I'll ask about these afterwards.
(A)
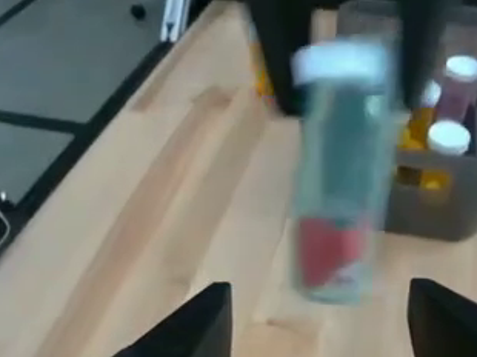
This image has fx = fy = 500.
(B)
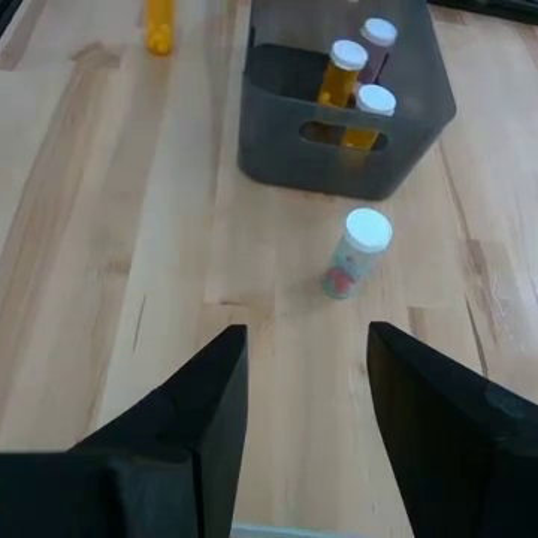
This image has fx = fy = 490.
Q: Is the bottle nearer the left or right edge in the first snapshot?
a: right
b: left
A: a
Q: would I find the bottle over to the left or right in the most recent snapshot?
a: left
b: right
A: b
